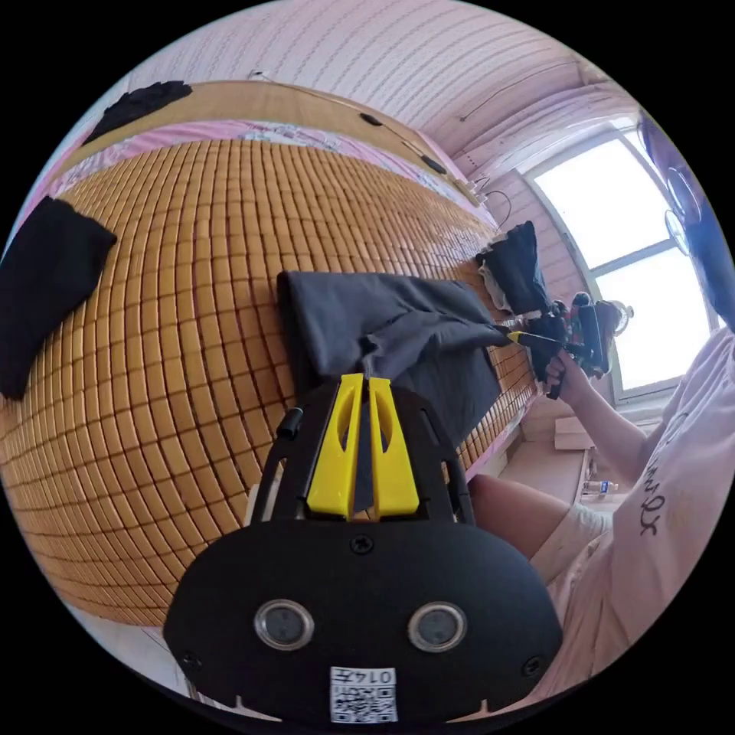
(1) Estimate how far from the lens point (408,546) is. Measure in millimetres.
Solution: 45
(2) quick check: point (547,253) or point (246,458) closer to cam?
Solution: point (246,458)
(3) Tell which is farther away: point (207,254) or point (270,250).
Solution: point (270,250)
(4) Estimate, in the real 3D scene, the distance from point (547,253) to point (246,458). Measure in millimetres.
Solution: 2553
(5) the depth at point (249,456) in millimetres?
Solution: 233
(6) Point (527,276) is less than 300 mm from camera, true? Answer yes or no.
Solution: no
